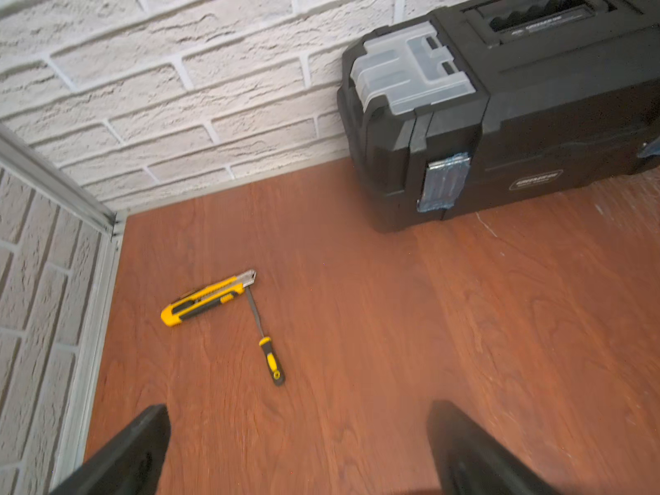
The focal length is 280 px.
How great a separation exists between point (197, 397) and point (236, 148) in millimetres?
393

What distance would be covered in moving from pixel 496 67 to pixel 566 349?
12.16 inches

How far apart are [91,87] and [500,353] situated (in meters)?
0.64

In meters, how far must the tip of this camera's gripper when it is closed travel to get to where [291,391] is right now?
0.30

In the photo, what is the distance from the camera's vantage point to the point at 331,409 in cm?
35.0

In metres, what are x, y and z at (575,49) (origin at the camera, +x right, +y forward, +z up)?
(0.243, 0.306, 0.186)

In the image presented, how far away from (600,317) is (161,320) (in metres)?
0.60

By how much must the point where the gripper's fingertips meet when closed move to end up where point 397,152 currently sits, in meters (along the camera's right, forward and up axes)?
(0.081, 0.220, 0.149)

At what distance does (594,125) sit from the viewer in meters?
0.33

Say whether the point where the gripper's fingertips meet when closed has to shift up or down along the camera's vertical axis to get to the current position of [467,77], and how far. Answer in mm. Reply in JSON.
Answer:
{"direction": "up", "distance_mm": 218}

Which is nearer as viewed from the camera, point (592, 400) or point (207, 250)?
point (592, 400)

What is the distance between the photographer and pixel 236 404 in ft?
1.19

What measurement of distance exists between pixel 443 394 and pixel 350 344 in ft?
0.40

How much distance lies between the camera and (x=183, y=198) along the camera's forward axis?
0.54 meters

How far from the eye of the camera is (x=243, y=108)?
0.45 m

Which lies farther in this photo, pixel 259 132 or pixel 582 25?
pixel 259 132

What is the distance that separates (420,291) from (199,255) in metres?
0.37

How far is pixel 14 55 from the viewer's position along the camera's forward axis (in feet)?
1.02

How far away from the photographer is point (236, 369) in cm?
38.1

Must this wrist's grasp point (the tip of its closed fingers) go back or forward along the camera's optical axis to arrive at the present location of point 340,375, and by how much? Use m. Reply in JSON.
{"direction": "forward", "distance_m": 0.271}

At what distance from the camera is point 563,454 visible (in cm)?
31.3

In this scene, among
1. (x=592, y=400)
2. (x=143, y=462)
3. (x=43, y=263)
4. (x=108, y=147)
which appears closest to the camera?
(x=143, y=462)

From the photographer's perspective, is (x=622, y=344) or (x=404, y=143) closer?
(x=404, y=143)

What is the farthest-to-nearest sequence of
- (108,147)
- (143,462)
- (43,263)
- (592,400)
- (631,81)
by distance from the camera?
(108,147), (43,263), (592,400), (631,81), (143,462)

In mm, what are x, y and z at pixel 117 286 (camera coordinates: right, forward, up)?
(-388, 466, -66)

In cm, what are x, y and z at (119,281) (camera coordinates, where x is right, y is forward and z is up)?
(-38.8, 47.1, -5.8)

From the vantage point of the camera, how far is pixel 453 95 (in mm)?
301
